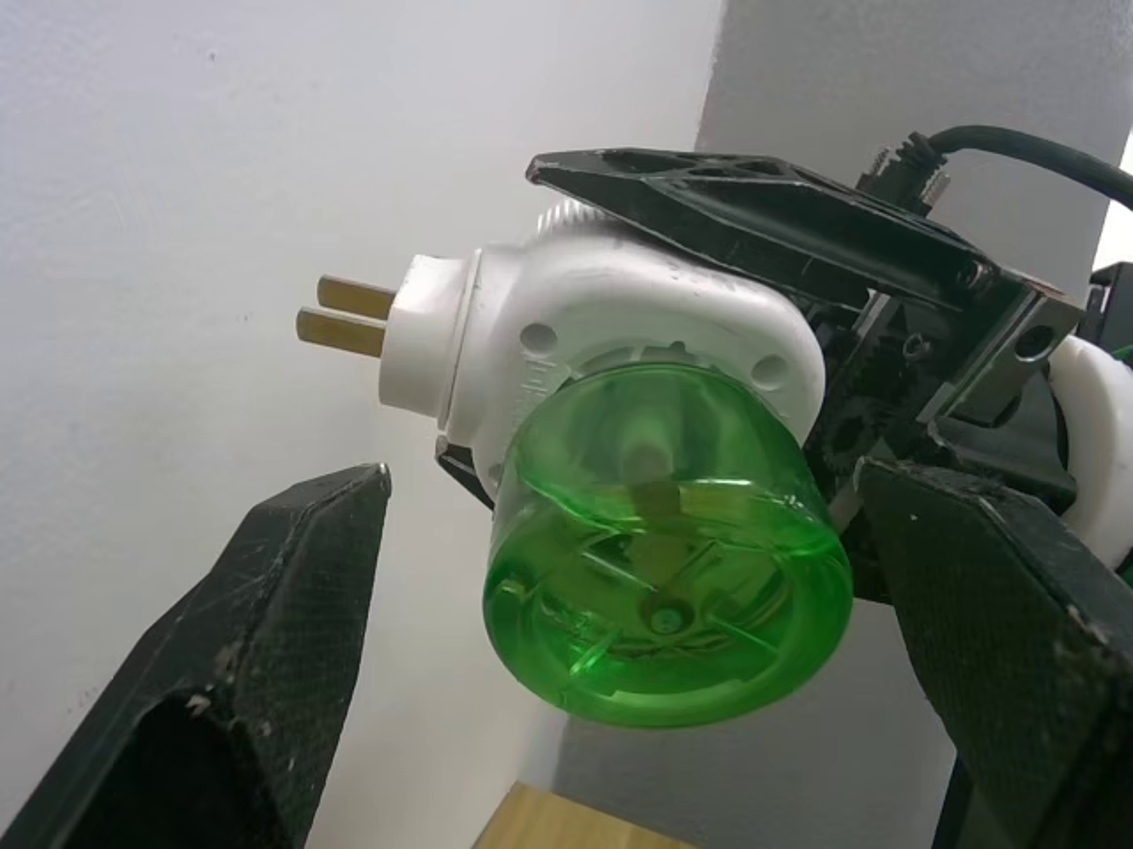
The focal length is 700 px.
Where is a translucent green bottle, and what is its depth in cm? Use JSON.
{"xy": [670, 591], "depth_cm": 8.8}
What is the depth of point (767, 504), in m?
0.083
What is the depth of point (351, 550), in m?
0.085
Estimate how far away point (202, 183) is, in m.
0.148
